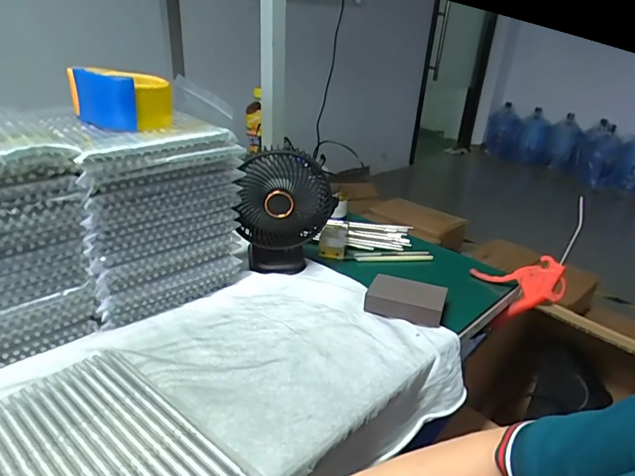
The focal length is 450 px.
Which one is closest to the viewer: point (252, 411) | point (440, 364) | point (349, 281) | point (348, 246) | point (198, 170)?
point (252, 411)

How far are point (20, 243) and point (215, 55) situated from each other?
27.10 inches

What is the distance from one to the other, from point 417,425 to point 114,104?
504 millimetres

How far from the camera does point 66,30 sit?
114.8 centimetres

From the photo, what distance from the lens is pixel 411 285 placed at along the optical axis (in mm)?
620

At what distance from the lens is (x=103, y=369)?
47.0 centimetres

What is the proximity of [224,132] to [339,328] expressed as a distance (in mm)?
279

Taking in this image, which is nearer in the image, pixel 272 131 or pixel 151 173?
pixel 151 173

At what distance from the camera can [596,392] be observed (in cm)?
78.6

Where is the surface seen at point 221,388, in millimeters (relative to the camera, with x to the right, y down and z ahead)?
(-98, 154, 461)

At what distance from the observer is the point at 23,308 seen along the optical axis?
1.602 feet

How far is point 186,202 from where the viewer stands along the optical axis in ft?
1.834

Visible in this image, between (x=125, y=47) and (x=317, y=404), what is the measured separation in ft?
3.432

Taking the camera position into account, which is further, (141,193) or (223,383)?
(141,193)

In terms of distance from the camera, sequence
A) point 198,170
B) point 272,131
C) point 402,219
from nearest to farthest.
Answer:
point 198,170
point 272,131
point 402,219

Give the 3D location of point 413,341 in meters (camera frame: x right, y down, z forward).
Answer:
(0.113, 0.122, 0.534)

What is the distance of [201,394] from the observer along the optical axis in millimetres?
449

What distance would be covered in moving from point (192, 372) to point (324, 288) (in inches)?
8.56

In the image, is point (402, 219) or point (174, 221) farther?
point (402, 219)

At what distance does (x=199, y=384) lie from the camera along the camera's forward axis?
0.463 m

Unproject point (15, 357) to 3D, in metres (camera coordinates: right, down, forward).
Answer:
(-0.334, 0.132, 0.500)

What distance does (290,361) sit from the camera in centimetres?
50.4

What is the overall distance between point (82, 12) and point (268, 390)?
1100 millimetres
